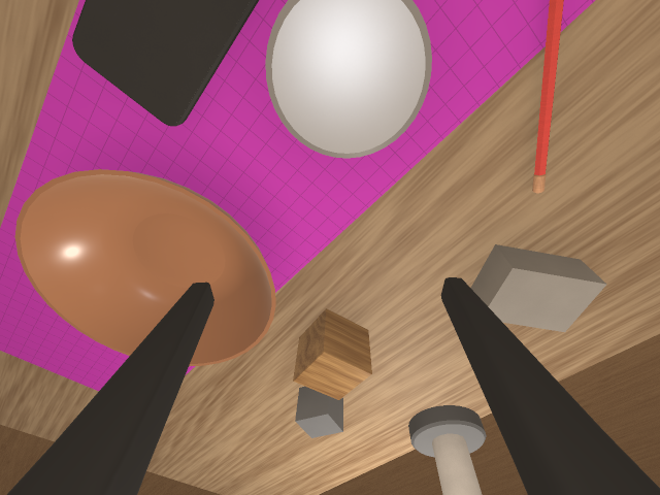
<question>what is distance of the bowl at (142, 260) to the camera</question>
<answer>26.8cm</answer>
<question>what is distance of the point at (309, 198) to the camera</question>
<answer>23.5cm</answer>
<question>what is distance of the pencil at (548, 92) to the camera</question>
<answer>18.5cm</answer>
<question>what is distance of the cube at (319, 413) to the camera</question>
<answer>33.2cm</answer>
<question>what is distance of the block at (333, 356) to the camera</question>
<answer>25.9cm</answer>
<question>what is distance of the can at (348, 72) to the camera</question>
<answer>15.8cm</answer>
